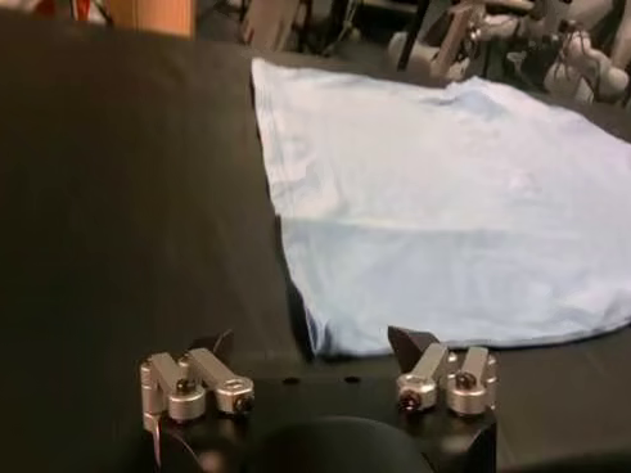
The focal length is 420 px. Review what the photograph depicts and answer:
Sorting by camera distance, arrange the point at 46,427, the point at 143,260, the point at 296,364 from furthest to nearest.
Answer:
the point at 143,260 → the point at 296,364 → the point at 46,427

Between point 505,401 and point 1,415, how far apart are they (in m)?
0.271

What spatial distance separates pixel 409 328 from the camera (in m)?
0.275

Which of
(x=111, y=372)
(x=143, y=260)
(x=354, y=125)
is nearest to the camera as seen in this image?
(x=111, y=372)

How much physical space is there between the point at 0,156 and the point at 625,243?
56.0cm

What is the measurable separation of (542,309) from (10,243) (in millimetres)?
374

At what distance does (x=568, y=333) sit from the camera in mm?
309

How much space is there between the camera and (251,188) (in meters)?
0.356

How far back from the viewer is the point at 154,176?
337 mm

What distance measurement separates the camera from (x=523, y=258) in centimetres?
36.4

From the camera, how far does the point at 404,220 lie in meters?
0.364

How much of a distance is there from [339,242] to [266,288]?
0.241 ft

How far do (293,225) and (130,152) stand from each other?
0.513ft

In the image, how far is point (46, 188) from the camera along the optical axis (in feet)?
0.978

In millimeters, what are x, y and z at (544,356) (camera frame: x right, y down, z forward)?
(156, 82, 293)

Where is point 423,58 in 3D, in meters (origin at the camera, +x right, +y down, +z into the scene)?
(0.692, -1.143, 2.744)

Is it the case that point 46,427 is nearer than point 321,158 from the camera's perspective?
Yes

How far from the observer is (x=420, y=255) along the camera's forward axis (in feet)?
1.101

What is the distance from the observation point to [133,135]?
37.2cm

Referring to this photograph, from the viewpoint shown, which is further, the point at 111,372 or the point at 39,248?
the point at 39,248

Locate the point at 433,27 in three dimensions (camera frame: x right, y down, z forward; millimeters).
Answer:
(837, -1481, 3029)

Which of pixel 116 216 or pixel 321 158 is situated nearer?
pixel 116 216

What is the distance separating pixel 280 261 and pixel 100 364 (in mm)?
133
